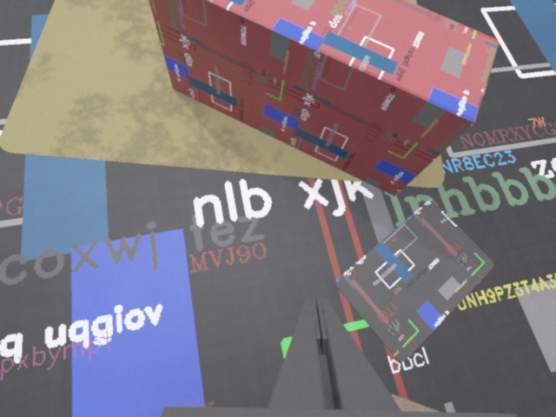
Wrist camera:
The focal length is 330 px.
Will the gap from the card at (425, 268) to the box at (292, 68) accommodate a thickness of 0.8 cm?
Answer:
yep
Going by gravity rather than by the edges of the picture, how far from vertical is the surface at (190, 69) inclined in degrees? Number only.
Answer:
0
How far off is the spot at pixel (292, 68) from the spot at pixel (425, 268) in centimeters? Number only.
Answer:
13.4
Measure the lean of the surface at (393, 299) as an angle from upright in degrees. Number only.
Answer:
90
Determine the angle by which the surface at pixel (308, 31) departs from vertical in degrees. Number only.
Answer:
90
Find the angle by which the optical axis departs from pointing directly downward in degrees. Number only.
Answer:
22
